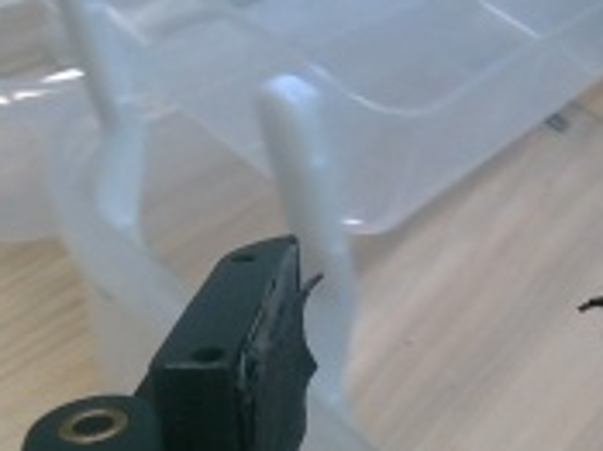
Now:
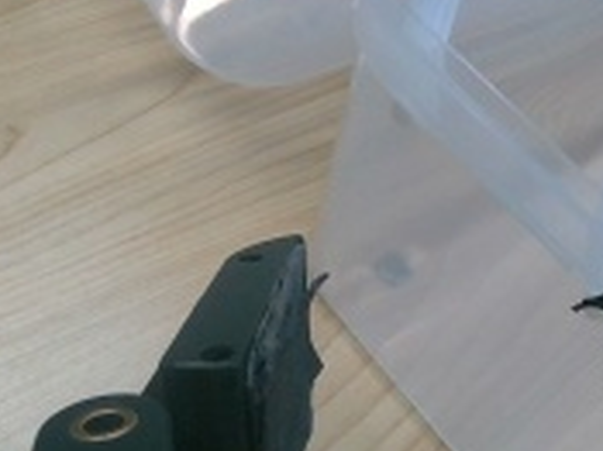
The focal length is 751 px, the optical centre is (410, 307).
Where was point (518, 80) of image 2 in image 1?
hidden
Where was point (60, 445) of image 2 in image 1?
on the gripper
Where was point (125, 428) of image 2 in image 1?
on the gripper
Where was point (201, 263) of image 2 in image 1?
out of view
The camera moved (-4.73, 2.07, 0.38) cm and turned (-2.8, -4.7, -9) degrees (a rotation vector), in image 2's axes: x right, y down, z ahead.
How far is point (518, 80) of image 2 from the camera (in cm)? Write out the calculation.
In image 1: hidden, so can't triangulate
Estimated depth ≈ 32.2 cm
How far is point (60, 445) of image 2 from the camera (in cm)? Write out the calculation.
In image 1: it moves with the camera, so can't triangulate
Estimated depth ≈ 6.9 cm
